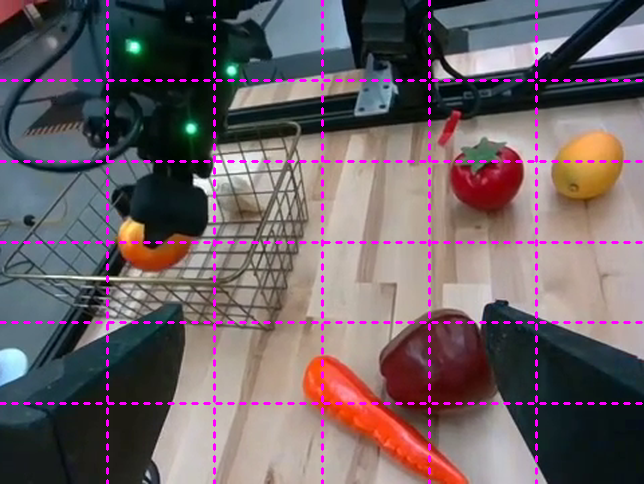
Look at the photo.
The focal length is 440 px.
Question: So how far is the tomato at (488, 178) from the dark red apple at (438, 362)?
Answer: About 21.4 cm

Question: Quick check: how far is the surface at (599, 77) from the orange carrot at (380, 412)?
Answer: About 51.7 cm

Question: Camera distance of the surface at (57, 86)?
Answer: About 378.5 cm

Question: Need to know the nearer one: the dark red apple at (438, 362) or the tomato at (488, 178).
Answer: The dark red apple

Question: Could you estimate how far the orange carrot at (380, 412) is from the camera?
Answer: About 33.0 cm

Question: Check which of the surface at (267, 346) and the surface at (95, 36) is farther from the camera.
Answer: The surface at (267, 346)

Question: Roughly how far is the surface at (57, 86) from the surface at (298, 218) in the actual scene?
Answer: About 425.1 cm

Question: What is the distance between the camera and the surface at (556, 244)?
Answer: About 43.0 cm

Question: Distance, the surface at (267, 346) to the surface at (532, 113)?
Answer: About 44.4 cm

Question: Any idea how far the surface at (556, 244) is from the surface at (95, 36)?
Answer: About 42.8 cm

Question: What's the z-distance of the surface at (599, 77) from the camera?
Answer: About 57.2 cm

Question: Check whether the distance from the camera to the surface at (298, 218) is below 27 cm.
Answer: No

